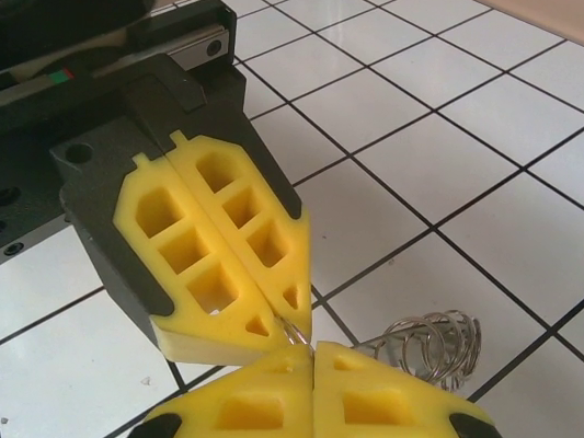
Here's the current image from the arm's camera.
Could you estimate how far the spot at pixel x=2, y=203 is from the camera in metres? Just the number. 0.11
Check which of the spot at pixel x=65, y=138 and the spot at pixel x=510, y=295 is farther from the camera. spot at pixel x=510, y=295
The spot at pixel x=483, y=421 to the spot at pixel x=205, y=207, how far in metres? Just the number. 0.08
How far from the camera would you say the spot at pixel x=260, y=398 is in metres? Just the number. 0.07
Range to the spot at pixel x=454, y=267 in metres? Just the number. 0.29
